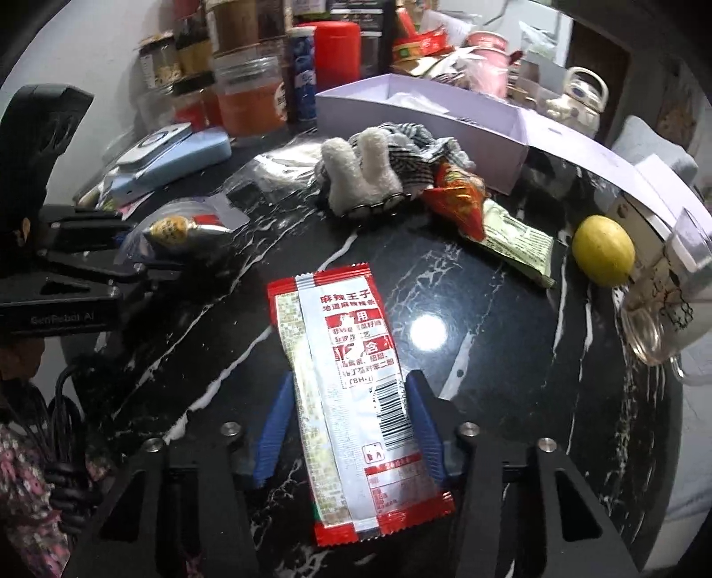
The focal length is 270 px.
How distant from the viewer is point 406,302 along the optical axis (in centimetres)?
15.3

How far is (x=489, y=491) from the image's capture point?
0.049 meters

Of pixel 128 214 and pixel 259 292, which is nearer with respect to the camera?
pixel 259 292

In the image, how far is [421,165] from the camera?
6.62 inches

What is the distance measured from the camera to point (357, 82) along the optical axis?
279mm

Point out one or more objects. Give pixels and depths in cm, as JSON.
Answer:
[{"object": "silver packet", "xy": [182, 231], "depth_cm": 12.2}, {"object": "pale green sachet", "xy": [516, 240], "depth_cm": 17.1}, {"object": "checked cloth", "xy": [413, 150], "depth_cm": 16.1}, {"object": "desk", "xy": [489, 364], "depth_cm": 13.1}, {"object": "red wrapper", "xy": [458, 200], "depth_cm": 16.4}]

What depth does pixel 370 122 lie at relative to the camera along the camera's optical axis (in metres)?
0.233

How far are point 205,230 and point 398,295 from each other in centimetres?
11.3

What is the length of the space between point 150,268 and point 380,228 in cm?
15.0

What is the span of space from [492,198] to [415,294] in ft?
0.483

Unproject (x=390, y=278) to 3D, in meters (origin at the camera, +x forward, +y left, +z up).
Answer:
(0.163, -0.024, 0.015)

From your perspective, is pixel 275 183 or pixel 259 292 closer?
pixel 259 292

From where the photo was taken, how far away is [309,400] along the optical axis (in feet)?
0.369

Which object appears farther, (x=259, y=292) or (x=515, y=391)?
(x=259, y=292)

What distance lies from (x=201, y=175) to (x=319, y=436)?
28.3 centimetres

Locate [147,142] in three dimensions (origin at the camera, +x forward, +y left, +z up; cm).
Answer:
(21.4, 23.9, 19.0)

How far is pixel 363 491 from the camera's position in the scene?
0.299ft

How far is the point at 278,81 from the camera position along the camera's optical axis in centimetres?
22.9
